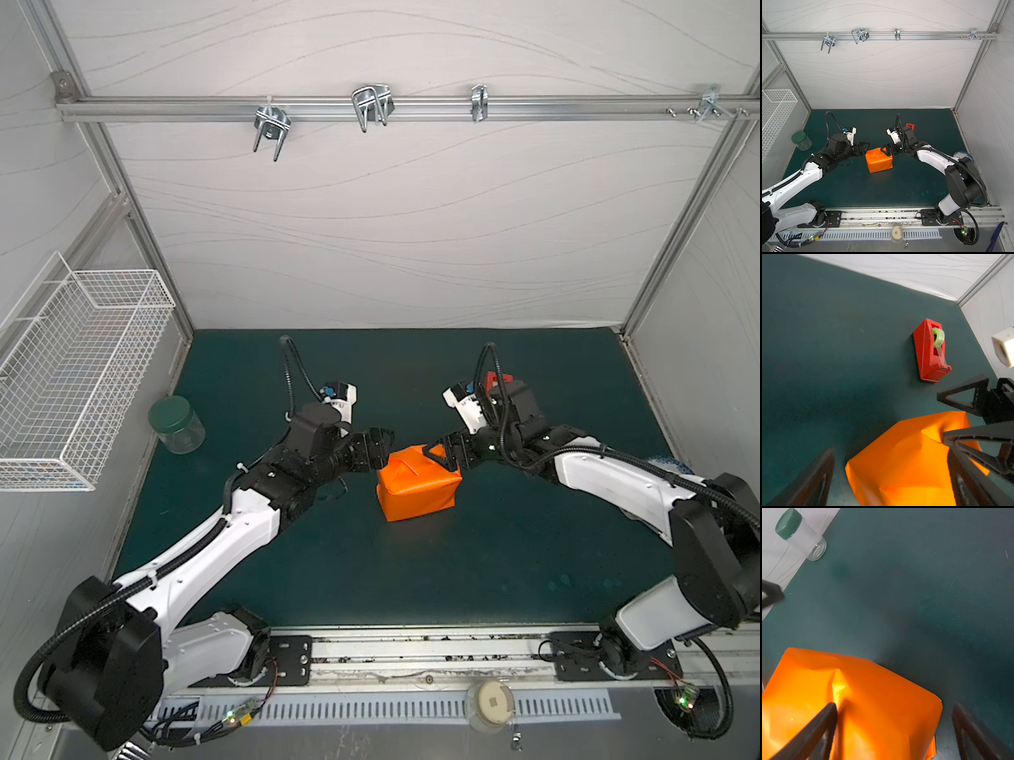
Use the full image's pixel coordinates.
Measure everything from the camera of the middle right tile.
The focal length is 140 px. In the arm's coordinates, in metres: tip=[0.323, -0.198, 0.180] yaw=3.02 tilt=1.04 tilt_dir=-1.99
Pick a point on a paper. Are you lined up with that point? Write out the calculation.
Paper: at (905, 461)
Where the gripper would land if lowered vertically: (840, 458)
Gap right in the image ≈ 0.040 m
Gap up in the image ≈ -0.003 m
Image right, in the arm's axes = (cos(yaw), sin(yaw)) = (cos(3.02), sin(3.02)) = (-0.993, 0.121)
Image up, in the arm's axes = (-sin(yaw), cos(yaw)) = (-0.121, -0.993)
Move = gap right × image right + gap up × image up = 0.040 × (-0.993, 0.121) + (-0.003) × (-0.121, -0.993) = (-0.039, 0.008) m
Target = tip + move = (0.323, -0.198) + (-0.039, 0.008) = (0.284, -0.190) m
Length of the move = √((-0.039)² + 0.008²) = 0.040 m
Lined up (within 0.02 m)? 0.040 ≥ 0.02, so no
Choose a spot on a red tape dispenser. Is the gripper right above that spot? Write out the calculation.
Red tape dispenser: at (930, 352)
Where the gripper would land if lowered vertically: (840, 458)
Gap right in the image ≈ 0.178 m
Gap up in the image ≈ 0.219 m
Image right, in the arm's axes = (cos(yaw), sin(yaw)) = (cos(3.02), sin(3.02)) = (-0.993, 0.121)
Image up, in the arm's axes = (-sin(yaw), cos(yaw)) = (-0.121, -0.993)
Move = gap right × image right + gap up × image up = 0.178 × (-0.993, 0.121) + 0.219 × (-0.121, -0.993) = (-0.203, -0.196) m
Target = tip + move = (0.323, -0.198) + (-0.203, -0.196) = (0.120, -0.394) m
Length of the move = √((-0.203)² + (-0.196)²) = 0.282 m
Lined up (within 0.02 m)? 0.282 ≥ 0.02, so no
